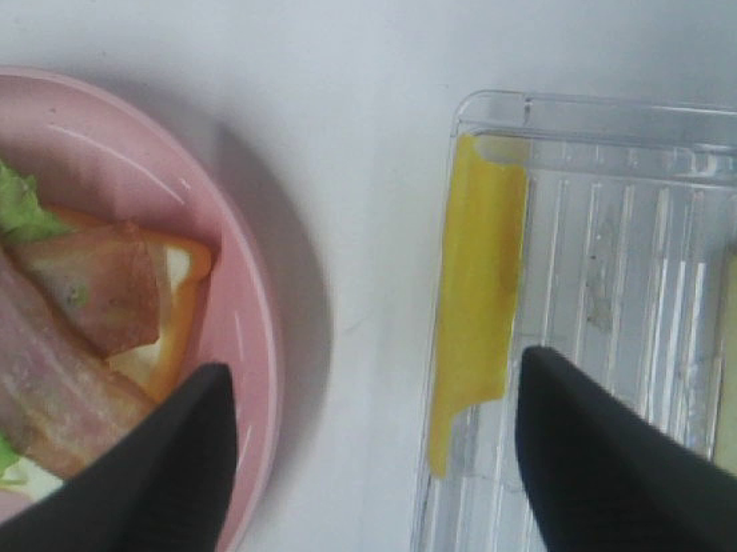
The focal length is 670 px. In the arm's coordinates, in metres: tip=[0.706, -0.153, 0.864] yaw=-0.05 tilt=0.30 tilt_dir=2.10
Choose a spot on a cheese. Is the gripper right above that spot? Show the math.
Cheese: pixel (477, 280)
Going straight down, the gripper lands at: (412, 280)
Gap right in the image: about 0.022 m
Gap up in the image: about 0.004 m
Image right, in the arm's axes = (cos(yaw), sin(yaw)) = (cos(-0.05), sin(-0.05)) = (0.999, -0.050)
Image up, in the arm's axes = (-sin(yaw), cos(yaw)) = (0.050, 0.999)
Move = gap right * image right + gap up * image up = 0.022 * (0.999, -0.050) + 0.004 * (0.050, 0.999) = (0.022, 0.003) m
Target = tip + move = (0.706, -0.153) + (0.022, 0.003) = (0.728, -0.150) m
Length of the move = sqrt(0.022^2 + 0.003^2) = 0.022 m
Lined up (within 0.02 m)? 0.022 >= 0.02, so no
